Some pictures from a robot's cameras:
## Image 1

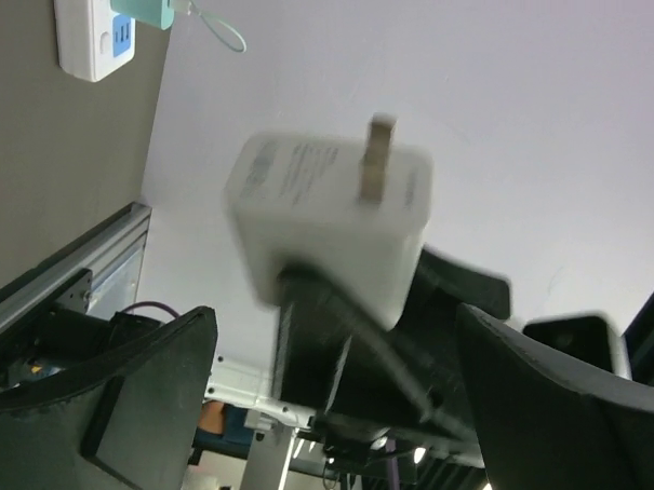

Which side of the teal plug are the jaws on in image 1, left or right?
right
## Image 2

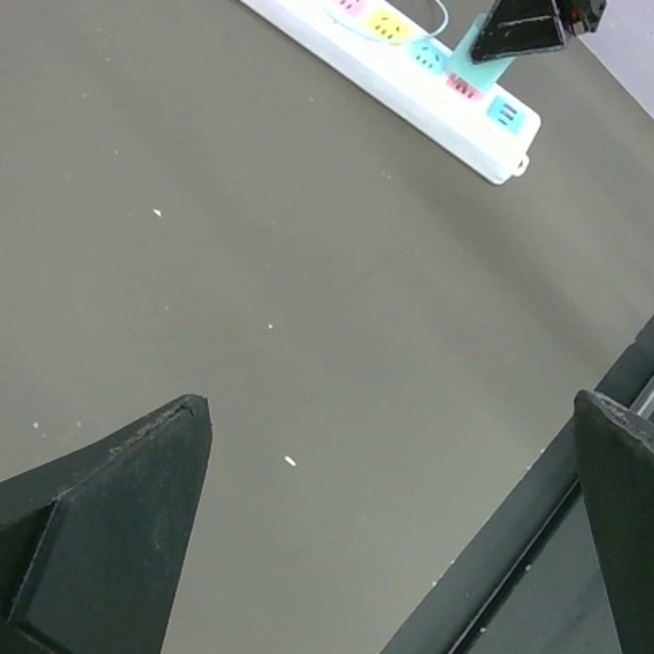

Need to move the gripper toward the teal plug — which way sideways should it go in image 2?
right
